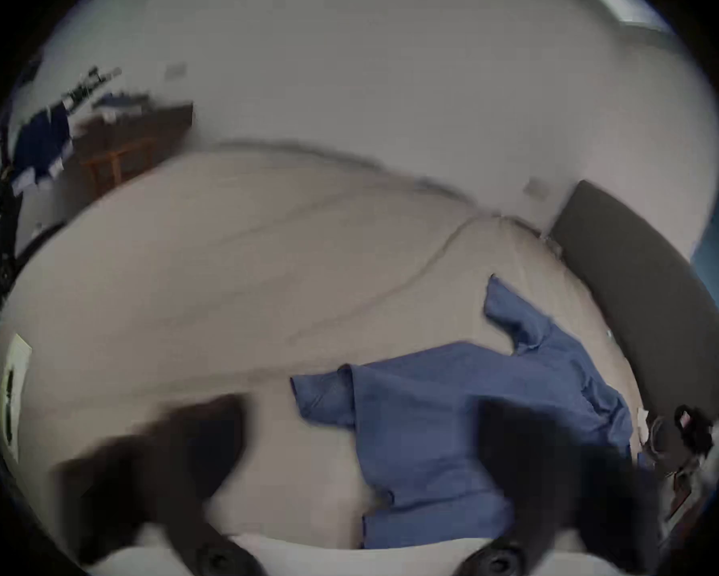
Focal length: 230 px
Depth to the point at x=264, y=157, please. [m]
0.727 m

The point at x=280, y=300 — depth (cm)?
28.5 cm

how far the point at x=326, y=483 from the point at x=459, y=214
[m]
0.848 m

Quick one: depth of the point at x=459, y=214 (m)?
0.758 m

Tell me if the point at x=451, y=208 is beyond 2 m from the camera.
no

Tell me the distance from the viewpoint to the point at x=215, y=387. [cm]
18.4 cm

